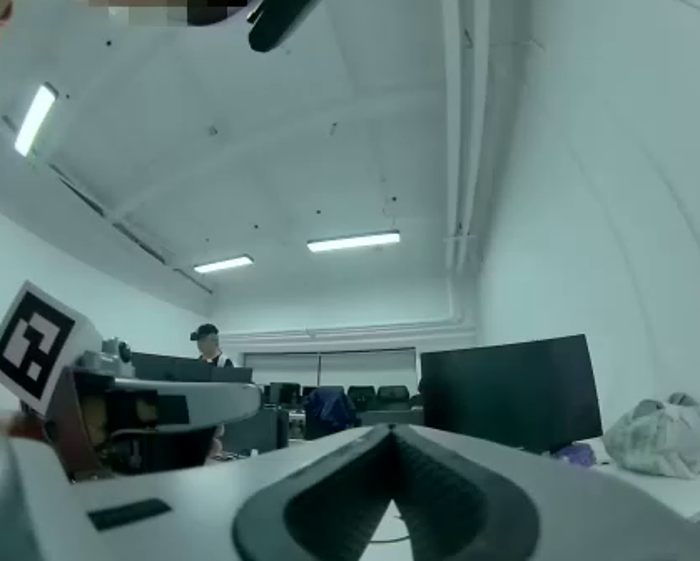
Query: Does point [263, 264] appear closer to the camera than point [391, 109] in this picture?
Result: no
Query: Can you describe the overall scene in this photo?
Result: This is an indoor room with pale walls, a high ceiling and long ceiling lights, seen from low down over a light-coloured desk. Dark screens and office chairs fill the room, and a person wearing a dark cap is in the background. Dark gripper fingers are in the foreground, and a device with a black and white square marker is on the left.
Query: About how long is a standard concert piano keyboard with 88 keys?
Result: A standard 88-key piano keyboard is about 1.2 metres long.
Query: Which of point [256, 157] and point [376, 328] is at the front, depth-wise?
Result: point [256, 157]
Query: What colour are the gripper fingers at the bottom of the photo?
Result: The gripper fingers are black or dark grey.
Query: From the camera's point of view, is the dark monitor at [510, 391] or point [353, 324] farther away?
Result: point [353, 324]
